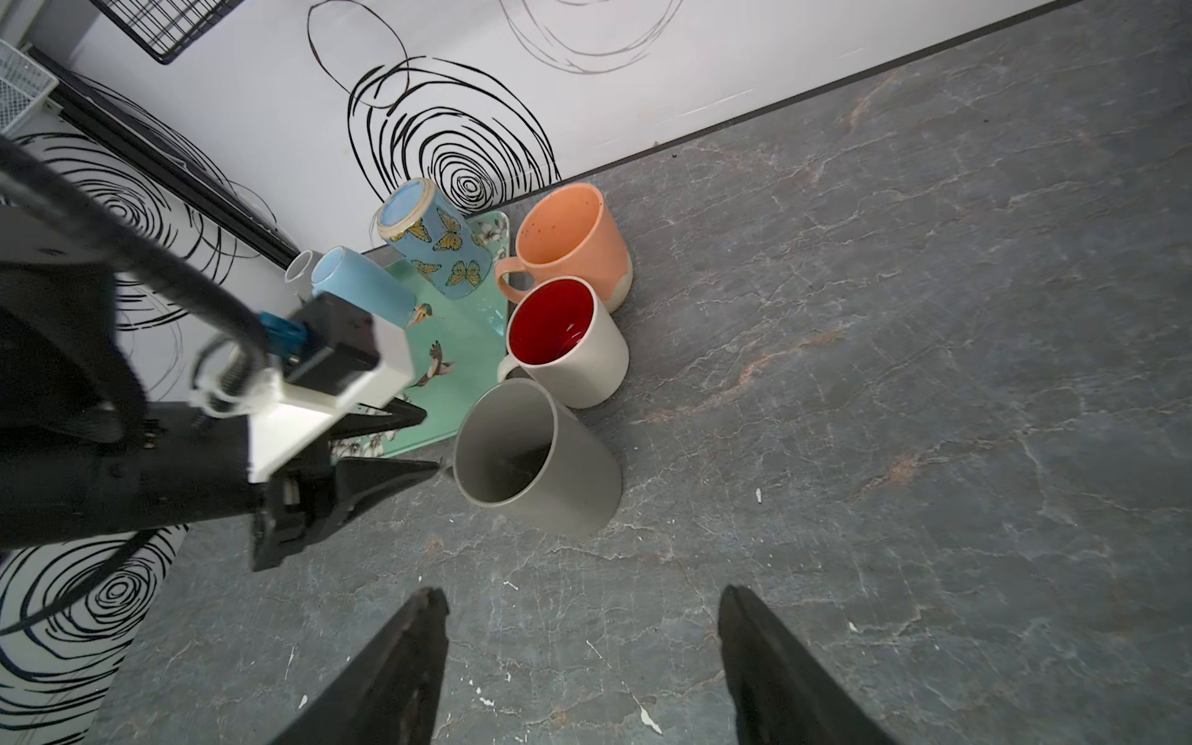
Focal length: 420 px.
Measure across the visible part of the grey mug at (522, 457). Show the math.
Actual span ≈ 12.7 cm
Opposite edges: (470, 411), (600, 528)
Span in pixels = √((600 - 470)² + (528 - 411)²) = 175 px
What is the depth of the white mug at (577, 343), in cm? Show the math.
Actual span ≈ 10.8 cm
Opposite edges: (510, 319), (627, 361)
Span in pixels = √((627 - 510)² + (361 - 319)²) = 124 px
Distance = focal length · actual span / span in pixels = 420 · 10.8 / 124 = 36.6 cm
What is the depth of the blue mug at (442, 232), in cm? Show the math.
Actual span ≈ 7.9 cm
Opposite edges: (411, 264), (460, 215)
Span in pixels = √((460 - 411)² + (264 - 215)²) = 69 px
Distance = focal length · actual span / span in pixels = 420 · 7.9 / 69 = 48.1 cm
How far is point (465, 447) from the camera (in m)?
0.286
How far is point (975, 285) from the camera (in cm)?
28.6
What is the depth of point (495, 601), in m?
0.342
